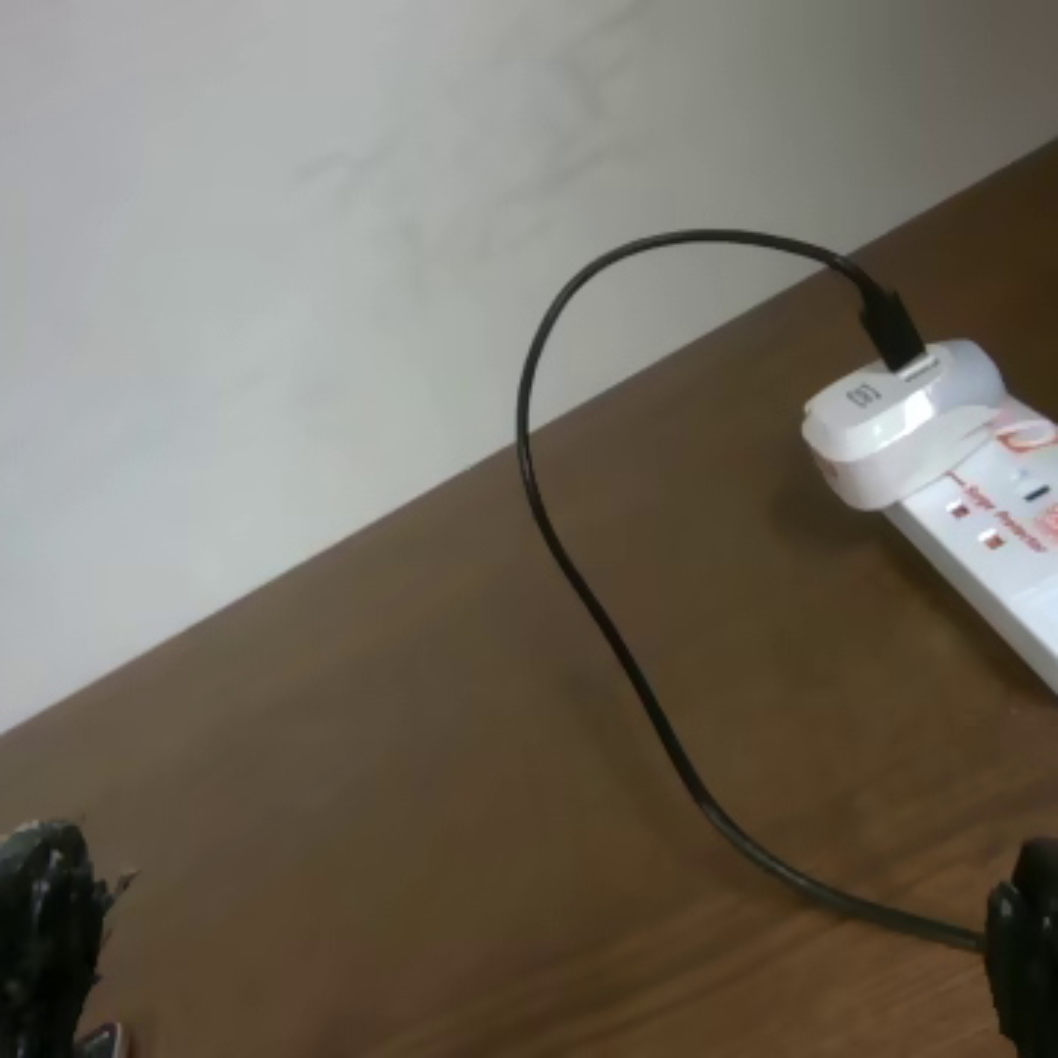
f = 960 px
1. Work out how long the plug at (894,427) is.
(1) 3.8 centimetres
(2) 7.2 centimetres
(2)
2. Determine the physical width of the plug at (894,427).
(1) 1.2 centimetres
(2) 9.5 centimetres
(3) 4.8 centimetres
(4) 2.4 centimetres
(3)
